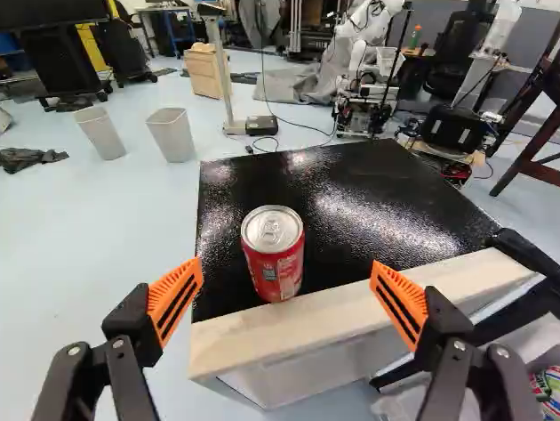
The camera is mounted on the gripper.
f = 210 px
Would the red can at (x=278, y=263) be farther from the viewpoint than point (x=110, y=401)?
No.
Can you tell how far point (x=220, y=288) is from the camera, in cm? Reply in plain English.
In this image, the depth of point (x=220, y=288) is roughly 26.6 cm.
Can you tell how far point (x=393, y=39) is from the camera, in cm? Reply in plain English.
Point (x=393, y=39) has a depth from the camera of 242.4 cm.
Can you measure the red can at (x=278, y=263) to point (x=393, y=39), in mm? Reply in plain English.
Between the red can at (x=278, y=263) and point (x=393, y=39), the distance is 3272 mm.
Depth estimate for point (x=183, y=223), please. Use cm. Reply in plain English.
Seen from the camera, point (x=183, y=223) lies at a depth of 144.9 cm.
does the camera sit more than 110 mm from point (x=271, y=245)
Yes.
